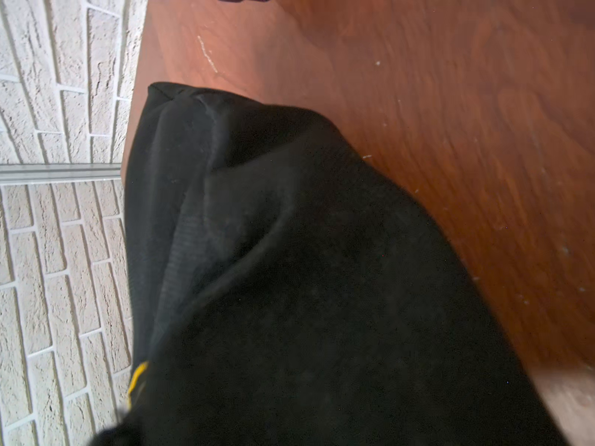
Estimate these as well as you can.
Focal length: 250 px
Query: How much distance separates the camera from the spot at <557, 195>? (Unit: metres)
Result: 0.080 metres
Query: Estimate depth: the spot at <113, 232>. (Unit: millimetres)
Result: 706 millimetres
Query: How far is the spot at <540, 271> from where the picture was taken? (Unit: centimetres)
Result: 8.6 centimetres
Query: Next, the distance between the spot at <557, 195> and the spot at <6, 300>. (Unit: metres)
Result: 0.892 metres
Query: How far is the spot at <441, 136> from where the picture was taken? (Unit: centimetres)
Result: 10.0 centimetres
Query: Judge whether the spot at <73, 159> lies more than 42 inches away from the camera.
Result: no
